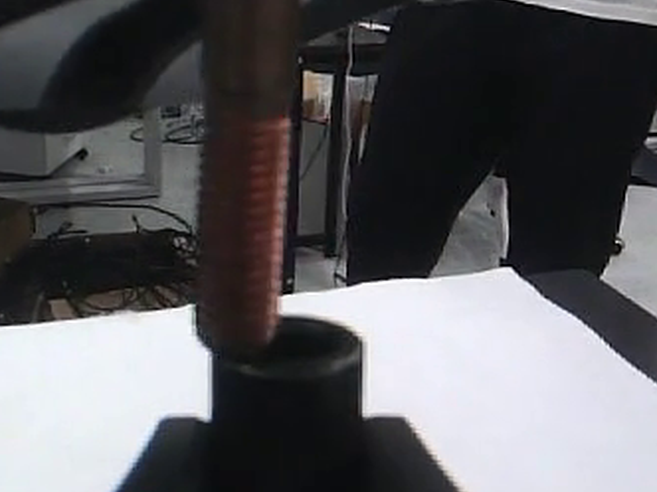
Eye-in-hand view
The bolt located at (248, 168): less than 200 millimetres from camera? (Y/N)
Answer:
Y
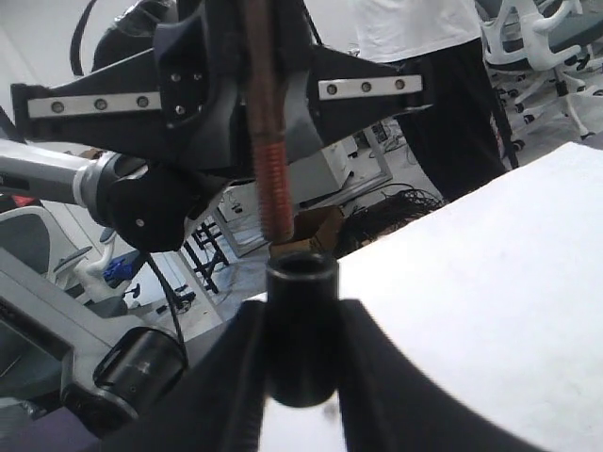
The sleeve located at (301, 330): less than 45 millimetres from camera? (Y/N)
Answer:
N
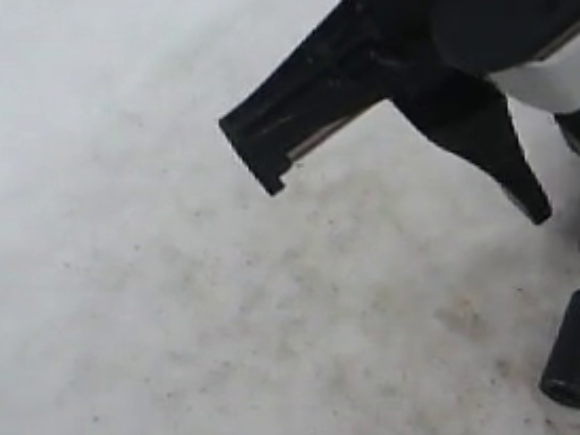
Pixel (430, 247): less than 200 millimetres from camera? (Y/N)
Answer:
N
